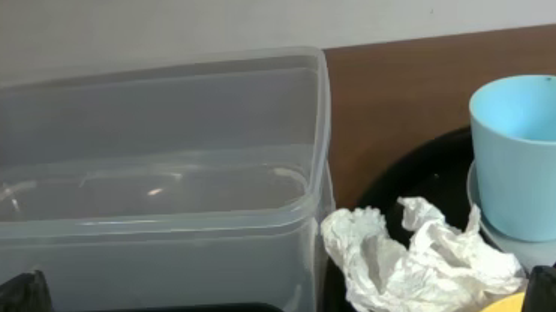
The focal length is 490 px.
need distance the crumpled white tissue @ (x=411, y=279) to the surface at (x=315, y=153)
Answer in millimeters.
79 mm

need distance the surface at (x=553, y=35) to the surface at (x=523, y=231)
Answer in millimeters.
370 mm

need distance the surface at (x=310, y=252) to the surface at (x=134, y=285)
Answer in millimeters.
93 mm

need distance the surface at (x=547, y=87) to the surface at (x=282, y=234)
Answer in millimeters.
194 mm

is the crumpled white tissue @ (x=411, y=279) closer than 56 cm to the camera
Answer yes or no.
yes

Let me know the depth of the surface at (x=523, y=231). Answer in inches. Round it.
Around 12 in.

